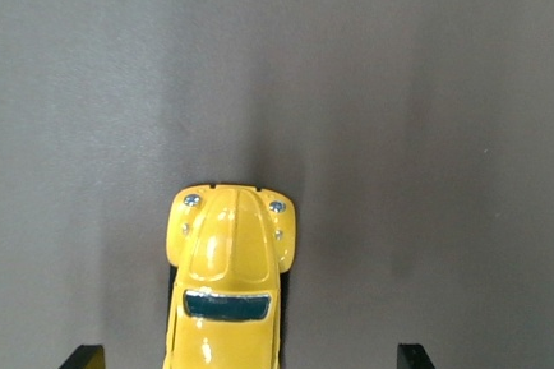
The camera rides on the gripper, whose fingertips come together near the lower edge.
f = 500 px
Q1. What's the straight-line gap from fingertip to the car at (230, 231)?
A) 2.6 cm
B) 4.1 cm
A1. B

